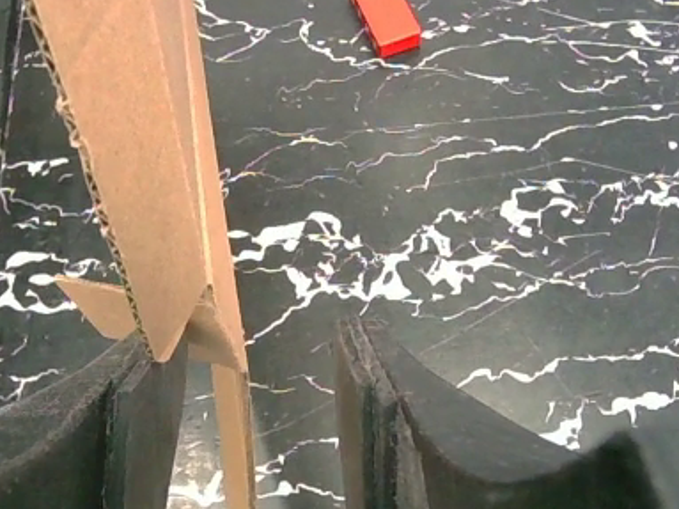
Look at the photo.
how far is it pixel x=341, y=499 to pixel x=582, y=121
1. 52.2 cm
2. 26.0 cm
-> 2.
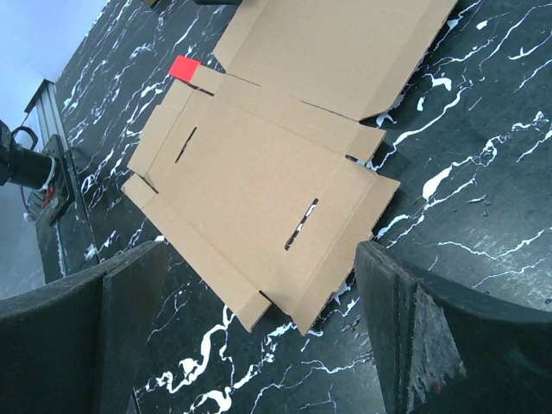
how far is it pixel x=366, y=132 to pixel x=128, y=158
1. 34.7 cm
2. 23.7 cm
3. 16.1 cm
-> 1.
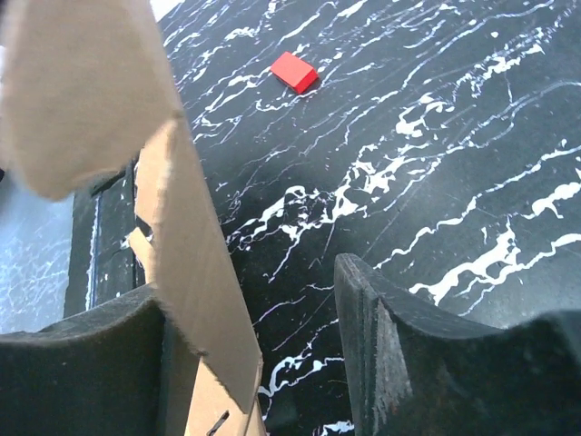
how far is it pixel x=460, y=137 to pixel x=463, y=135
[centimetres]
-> 0.2 cm
